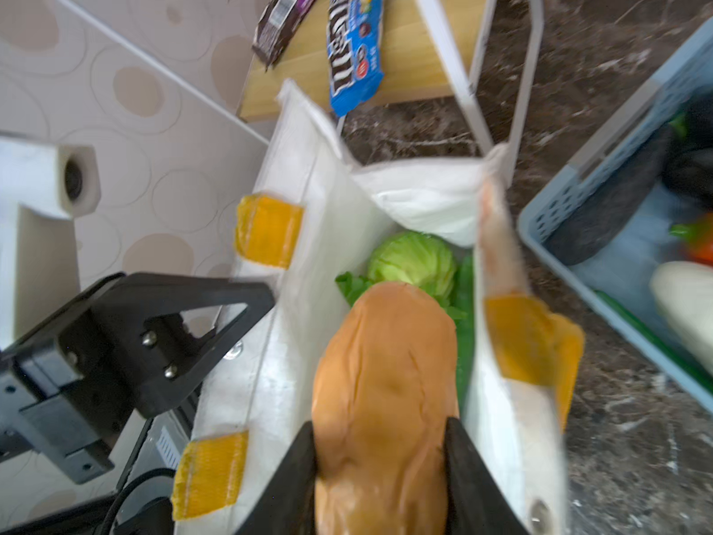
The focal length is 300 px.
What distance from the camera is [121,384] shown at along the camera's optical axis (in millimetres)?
169

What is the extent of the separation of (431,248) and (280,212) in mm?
134

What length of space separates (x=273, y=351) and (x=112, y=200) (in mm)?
435

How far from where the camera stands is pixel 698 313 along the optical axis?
0.638 feet

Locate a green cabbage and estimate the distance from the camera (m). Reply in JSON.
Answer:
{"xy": [411, 262], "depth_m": 0.261}

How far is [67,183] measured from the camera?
0.155m

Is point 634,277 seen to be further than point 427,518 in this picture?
Yes

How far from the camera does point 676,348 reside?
0.225 metres

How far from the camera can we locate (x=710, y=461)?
204 mm

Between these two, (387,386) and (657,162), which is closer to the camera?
(387,386)

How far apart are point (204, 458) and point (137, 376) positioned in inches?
2.40

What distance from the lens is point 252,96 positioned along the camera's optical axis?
367 mm

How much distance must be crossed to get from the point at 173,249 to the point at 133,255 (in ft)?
0.186

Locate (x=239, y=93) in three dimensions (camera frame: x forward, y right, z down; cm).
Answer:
(53.9, -20.2, -28.4)

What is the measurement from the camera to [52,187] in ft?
0.477

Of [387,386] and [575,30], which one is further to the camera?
[575,30]

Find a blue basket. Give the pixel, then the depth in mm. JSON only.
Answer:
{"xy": [604, 153], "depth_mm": 228}

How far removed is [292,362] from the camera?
0.693ft

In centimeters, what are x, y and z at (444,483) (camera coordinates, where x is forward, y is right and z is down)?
(7.3, 2.2, 5.1)
